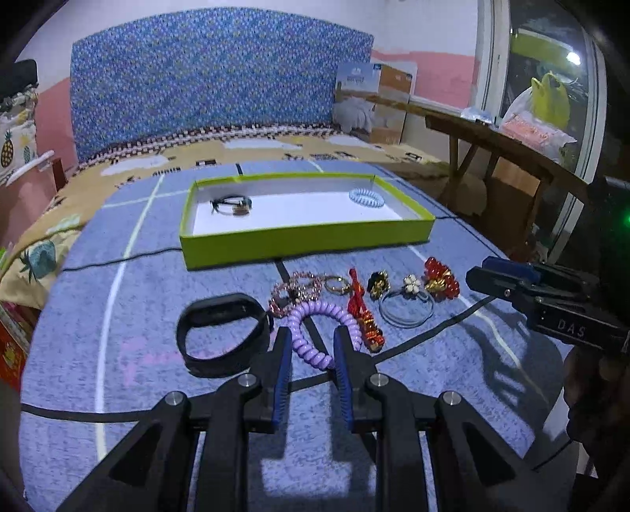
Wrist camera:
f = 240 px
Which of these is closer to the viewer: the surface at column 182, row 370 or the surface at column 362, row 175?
surface at column 182, row 370

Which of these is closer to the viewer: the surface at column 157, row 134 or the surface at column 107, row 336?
surface at column 107, row 336

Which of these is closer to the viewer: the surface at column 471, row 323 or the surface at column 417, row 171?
surface at column 471, row 323

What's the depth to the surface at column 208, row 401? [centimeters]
6.9

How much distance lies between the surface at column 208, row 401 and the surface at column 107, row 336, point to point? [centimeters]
13.1

